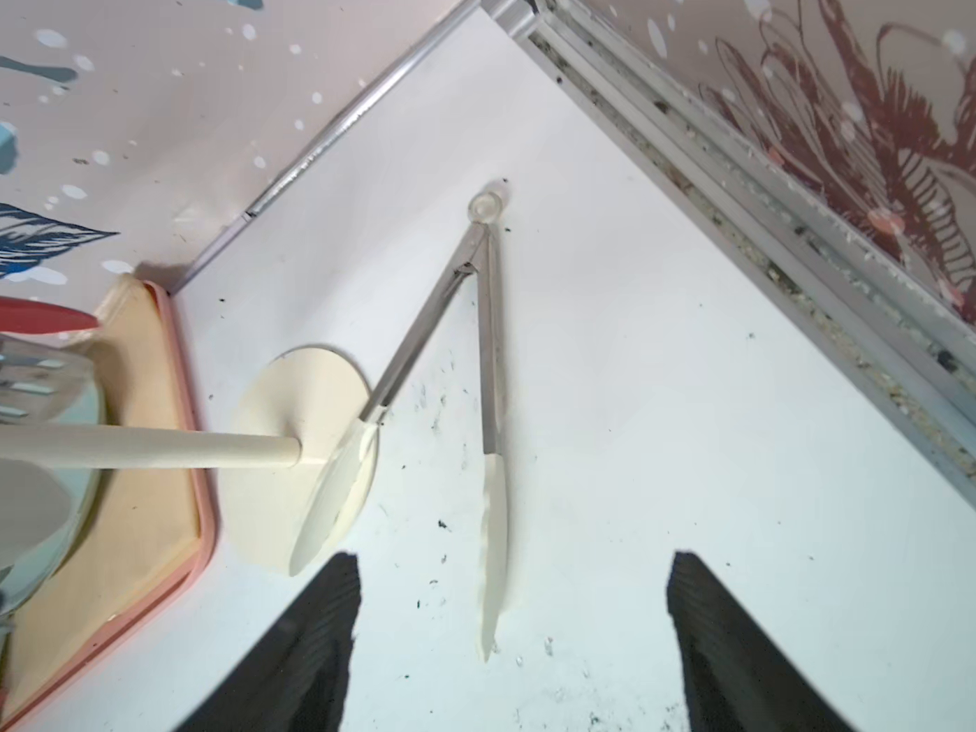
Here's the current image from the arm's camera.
the pink tray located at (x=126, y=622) gripper-relative location:
Left: 278 mm / down: 254 mm / forward: 144 mm
